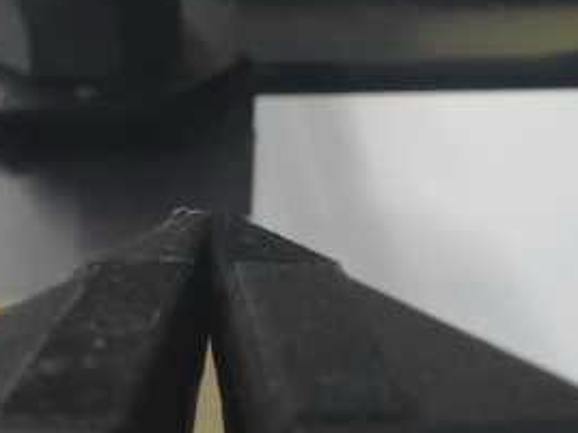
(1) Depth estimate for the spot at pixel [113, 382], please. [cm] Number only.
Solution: 9.8
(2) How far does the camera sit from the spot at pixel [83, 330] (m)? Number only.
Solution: 0.109
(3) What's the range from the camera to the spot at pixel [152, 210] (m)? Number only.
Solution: 0.594
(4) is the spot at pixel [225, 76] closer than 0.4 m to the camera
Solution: No
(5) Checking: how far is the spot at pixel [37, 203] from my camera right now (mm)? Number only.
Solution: 596
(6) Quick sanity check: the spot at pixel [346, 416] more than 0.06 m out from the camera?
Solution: Yes
